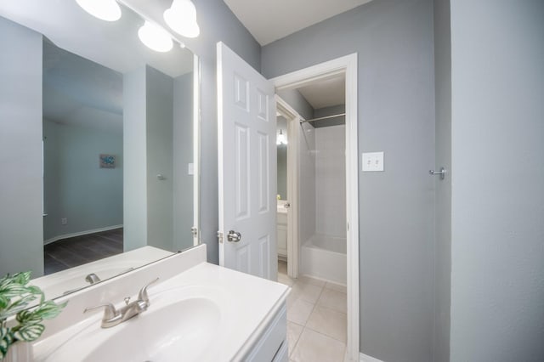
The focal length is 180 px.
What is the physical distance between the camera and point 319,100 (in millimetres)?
2729

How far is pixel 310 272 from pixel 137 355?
2.08 m

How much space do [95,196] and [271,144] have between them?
110 cm

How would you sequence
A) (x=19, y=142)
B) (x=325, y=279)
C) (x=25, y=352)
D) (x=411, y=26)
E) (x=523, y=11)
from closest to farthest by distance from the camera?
1. (x=25, y=352)
2. (x=19, y=142)
3. (x=523, y=11)
4. (x=411, y=26)
5. (x=325, y=279)

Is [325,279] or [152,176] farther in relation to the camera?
[325,279]

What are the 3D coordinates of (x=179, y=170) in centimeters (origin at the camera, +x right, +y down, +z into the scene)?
(-51, -6, 102)

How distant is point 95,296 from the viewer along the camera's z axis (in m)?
0.63

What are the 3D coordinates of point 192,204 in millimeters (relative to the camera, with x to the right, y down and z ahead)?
(-456, 134, 1061)

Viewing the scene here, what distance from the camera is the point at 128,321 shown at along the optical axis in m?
0.60

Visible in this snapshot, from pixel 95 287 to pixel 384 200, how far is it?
1.47 m

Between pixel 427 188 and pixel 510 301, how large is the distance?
1.90ft

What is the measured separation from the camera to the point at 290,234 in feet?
7.70

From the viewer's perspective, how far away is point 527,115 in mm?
685

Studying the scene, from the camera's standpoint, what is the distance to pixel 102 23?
724mm

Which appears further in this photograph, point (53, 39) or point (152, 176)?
point (152, 176)

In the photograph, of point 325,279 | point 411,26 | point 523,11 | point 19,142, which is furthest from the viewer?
point 325,279

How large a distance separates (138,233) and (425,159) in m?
1.58

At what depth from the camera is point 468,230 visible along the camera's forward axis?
0.75 meters

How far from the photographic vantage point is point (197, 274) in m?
0.89

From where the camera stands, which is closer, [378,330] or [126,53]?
[126,53]

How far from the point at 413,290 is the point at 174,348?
4.27 feet

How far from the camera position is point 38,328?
1.29ft

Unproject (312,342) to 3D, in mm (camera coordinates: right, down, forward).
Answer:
(307, 1232, 1407)
